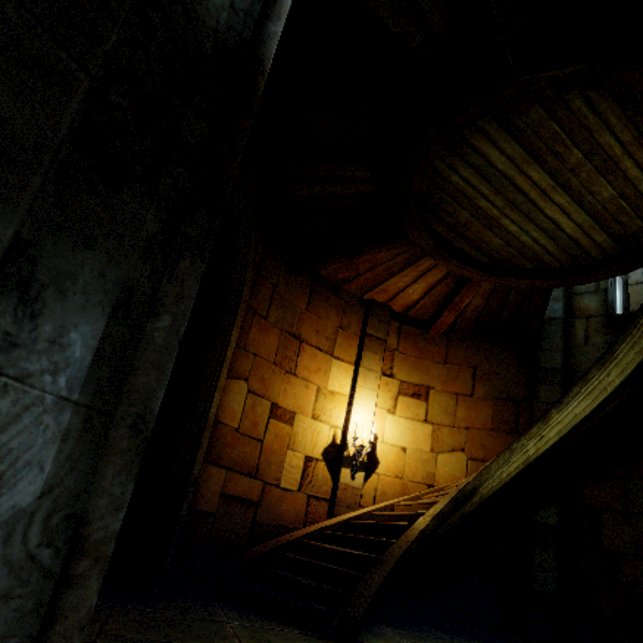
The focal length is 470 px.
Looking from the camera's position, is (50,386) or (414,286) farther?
(414,286)

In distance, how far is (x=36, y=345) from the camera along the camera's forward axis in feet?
2.24

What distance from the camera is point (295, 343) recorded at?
331 inches

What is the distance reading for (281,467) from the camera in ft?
25.1

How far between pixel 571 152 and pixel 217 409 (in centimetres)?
552

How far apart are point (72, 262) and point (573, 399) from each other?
679 cm

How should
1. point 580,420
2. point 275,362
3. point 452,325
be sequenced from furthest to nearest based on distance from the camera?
point 452,325
point 275,362
point 580,420

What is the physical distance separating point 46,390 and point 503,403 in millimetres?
9486

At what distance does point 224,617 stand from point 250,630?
0.53 metres

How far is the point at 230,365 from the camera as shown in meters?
7.14

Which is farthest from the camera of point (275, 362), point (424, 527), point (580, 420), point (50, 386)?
point (275, 362)

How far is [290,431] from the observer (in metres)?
7.92

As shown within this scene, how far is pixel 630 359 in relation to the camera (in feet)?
20.1

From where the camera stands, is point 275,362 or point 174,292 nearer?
point 174,292

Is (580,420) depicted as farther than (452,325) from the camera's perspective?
No

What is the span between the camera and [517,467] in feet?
20.5

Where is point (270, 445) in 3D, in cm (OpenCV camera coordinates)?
(-84, 207, 758)

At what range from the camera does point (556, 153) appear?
5429 millimetres

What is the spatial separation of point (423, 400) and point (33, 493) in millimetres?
9054

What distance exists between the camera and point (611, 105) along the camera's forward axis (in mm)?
4816

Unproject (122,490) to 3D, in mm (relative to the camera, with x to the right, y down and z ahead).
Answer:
(-316, 273, 731)

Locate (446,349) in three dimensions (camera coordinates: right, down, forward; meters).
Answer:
(2.63, 0.64, 9.78)

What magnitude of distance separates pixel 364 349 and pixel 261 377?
236cm
